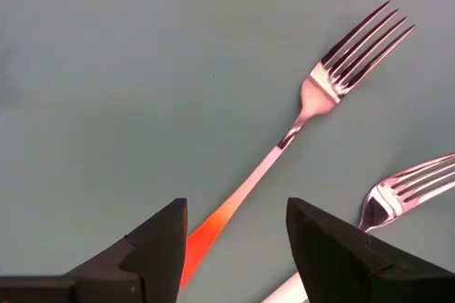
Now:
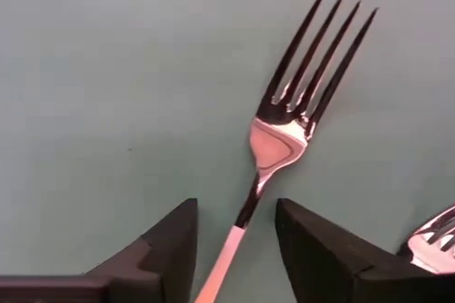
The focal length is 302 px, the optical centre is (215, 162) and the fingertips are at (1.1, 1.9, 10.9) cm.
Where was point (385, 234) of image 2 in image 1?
[366, 173]
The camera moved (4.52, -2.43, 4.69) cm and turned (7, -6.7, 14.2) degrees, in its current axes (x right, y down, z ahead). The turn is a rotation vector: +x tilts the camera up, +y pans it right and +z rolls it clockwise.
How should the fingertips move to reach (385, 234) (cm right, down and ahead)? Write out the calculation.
Match in image 1: (366, 173)
Lens distortion: small
Corrected for the turn = (366, 173) rotated by (-7, 6.7, -14.2) degrees = (416, 167)
Shift in y = 167 − 234 = -67 px
Pixels from centre = 167 − 162 = 5 px
Depth = (focal length × move down − pixels from centre × move ahead) / shift = (302 × (-2.43) − 5 × 4.69) / (-67) = (-733.86 − 23.45) / (-67) = -757.31 / (-67) = 11.3 cm
Right of the camera = (x − centre x) × depth / focal length = (385 − 215) × 11.3 / 302 = 6.4 cm
Down from the camera = (y − centre y) × depth / focal length = (234 − 162) × 11.3 / 302 = 2.7 cm
Offset = (right, down, depth) − fingertips = (6.4, 2.7, 11.3) − (1.1, 1.9, 10.9) = (5.3, 0.8, 0.4) cm
Would closing now pinch that exact spot? no
